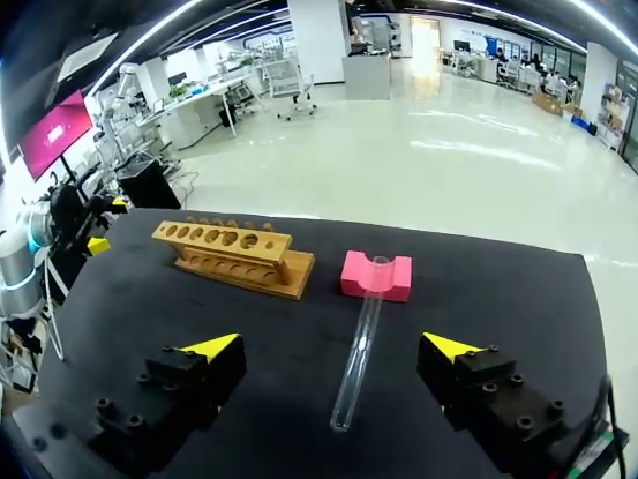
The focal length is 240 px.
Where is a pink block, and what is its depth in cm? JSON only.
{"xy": [393, 283], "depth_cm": 26.3}
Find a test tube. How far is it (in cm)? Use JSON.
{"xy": [347, 396], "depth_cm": 22.2}
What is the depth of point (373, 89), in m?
3.08
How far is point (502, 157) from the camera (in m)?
1.99
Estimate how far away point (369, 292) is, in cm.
28.4
